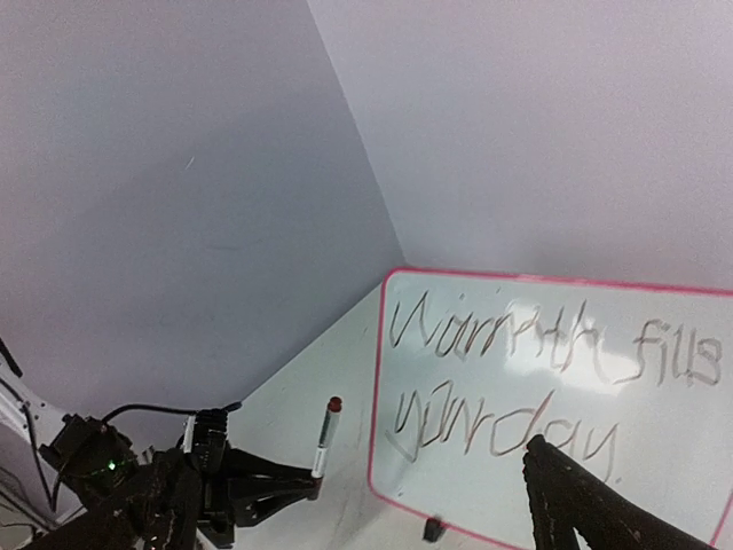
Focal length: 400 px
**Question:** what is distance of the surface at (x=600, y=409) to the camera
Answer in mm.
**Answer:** around 299 millimetres

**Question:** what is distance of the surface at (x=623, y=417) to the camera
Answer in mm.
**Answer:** around 285 millimetres

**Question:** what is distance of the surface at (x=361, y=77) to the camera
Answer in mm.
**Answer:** around 759 millimetres

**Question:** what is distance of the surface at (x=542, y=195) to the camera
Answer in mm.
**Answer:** around 624 millimetres

